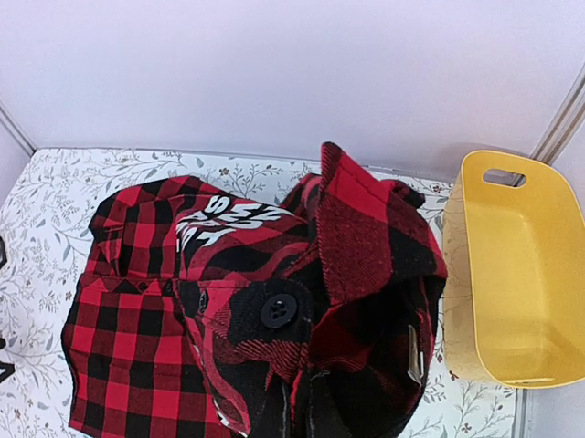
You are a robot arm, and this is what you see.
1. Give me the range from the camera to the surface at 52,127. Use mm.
575 mm.
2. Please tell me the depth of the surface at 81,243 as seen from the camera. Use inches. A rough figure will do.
19 in.
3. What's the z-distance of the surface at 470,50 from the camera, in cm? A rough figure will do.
31 cm.
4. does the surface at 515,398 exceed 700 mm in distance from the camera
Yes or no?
No.
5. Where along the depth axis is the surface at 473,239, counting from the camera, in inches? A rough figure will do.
17 in.
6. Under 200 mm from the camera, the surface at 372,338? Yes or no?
Yes.
